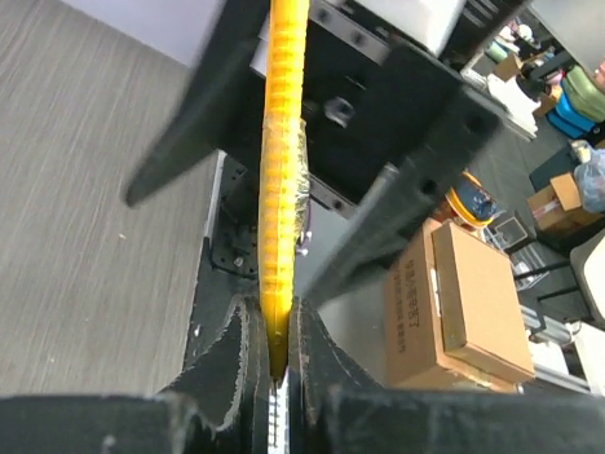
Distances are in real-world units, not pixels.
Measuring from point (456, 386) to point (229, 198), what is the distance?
0.38 meters

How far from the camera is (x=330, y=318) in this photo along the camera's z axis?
0.69 m

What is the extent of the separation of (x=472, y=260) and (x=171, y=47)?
56.3cm

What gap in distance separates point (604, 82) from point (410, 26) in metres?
4.70

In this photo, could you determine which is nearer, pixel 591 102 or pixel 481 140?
pixel 481 140

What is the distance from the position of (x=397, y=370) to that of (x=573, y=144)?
3.45 meters

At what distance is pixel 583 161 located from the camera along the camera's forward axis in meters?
3.34

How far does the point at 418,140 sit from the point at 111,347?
0.40m

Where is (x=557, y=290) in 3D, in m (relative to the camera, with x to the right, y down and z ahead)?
(1.407, 0.350, 2.818)

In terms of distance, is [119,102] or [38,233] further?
[119,102]

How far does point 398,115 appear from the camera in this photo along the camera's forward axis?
232 millimetres

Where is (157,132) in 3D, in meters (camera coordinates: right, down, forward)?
(-0.201, -0.130, 0.697)

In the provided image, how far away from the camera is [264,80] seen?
25.4cm

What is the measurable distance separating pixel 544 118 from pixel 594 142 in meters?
0.51

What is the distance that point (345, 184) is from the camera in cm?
27.2

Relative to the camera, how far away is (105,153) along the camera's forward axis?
62.6 cm

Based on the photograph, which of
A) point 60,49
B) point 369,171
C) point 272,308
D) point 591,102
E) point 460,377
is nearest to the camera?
point 272,308

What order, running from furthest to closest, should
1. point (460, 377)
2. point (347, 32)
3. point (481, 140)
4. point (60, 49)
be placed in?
point (60, 49) → point (460, 377) → point (347, 32) → point (481, 140)

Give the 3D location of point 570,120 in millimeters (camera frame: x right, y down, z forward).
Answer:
(2226, -879, 4280)

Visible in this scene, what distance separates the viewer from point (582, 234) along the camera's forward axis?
10.468 feet

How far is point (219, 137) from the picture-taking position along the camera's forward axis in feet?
0.88

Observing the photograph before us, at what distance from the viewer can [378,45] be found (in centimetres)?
22.8
